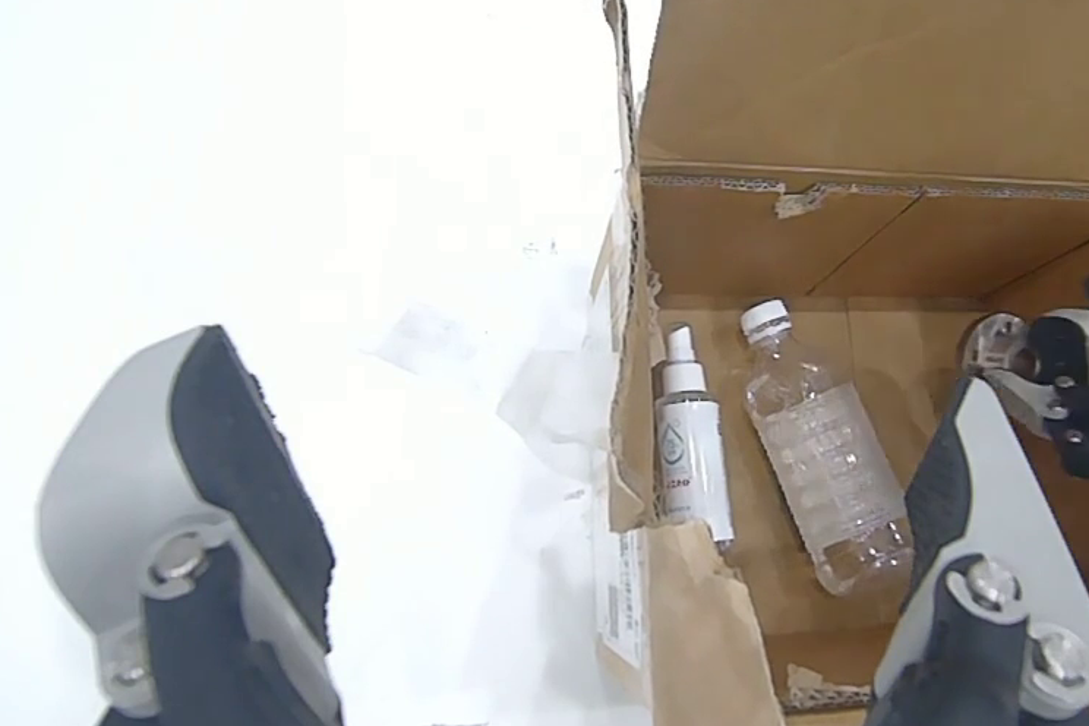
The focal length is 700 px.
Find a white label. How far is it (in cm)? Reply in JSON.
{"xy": [833, 469], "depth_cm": 41.4}
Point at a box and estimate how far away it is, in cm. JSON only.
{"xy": [903, 131], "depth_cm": 31.9}
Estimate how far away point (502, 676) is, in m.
0.41
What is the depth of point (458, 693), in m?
0.40
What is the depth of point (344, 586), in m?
0.41
